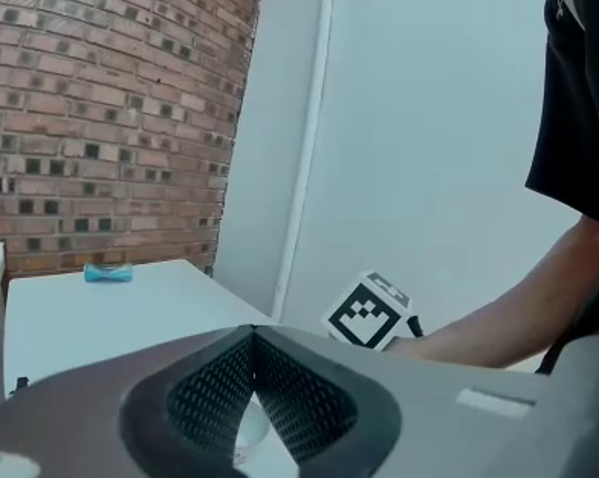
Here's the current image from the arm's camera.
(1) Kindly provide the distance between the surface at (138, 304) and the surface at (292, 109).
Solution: Roughly 81.6 centimeters.
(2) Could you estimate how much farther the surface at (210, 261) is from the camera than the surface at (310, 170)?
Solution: Roughly 29.3 centimeters.
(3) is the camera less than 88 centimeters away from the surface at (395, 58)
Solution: Yes.
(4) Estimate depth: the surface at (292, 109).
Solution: Roughly 77.7 centimeters.
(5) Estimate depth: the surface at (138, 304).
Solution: Roughly 49.7 centimeters.
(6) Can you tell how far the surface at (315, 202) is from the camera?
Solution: Roughly 76.6 centimeters.
